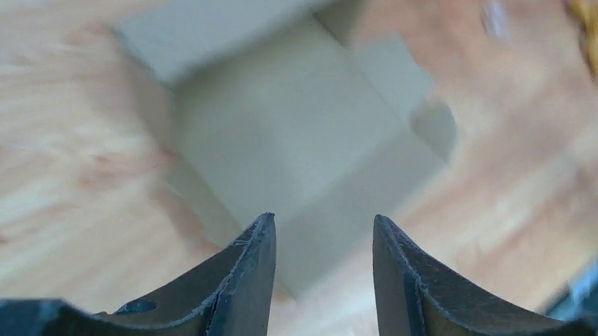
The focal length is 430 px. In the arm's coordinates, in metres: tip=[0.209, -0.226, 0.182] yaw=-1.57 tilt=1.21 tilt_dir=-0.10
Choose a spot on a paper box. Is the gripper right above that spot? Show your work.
Paper box: pixel (297, 122)
Going straight down, the gripper lands at: (260, 266)
Error right in the picture: about 0.024 m
Error up in the picture: about 0.115 m
Picture right, in the arm's axes = (cos(yaw), sin(yaw)) = (cos(-1.57), sin(-1.57)) = (0.001, -1.000)
Picture up, in the arm's axes = (-sin(yaw), cos(yaw)) = (1.000, 0.001)
Move = error right * picture right + error up * picture up = 0.024 * (0.001, -1.000) + 0.115 * (1.000, 0.001) = (0.115, -0.024) m
Goal = tip + move = (0.209, -0.226) + (0.115, -0.024) = (0.324, -0.250) m
Distance to move = sqrt(0.115^2 + (-0.024)^2) = 0.117 m
Lined up (within 0.02 m)? 0.117 >= 0.02, so no
